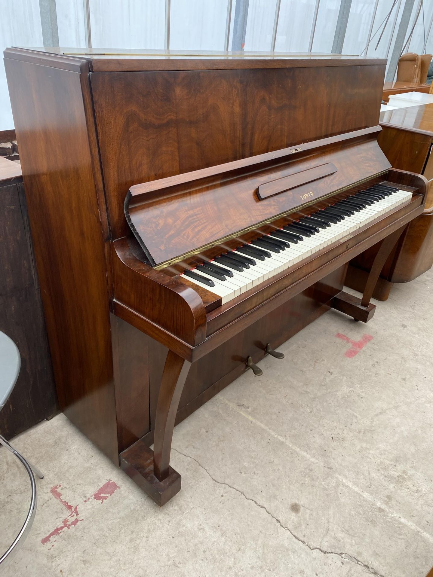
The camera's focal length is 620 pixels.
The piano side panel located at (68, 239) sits 200 cm from the camera.
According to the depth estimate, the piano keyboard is 219 cm from the camera.
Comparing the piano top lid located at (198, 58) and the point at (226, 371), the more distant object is the point at (226, 371).
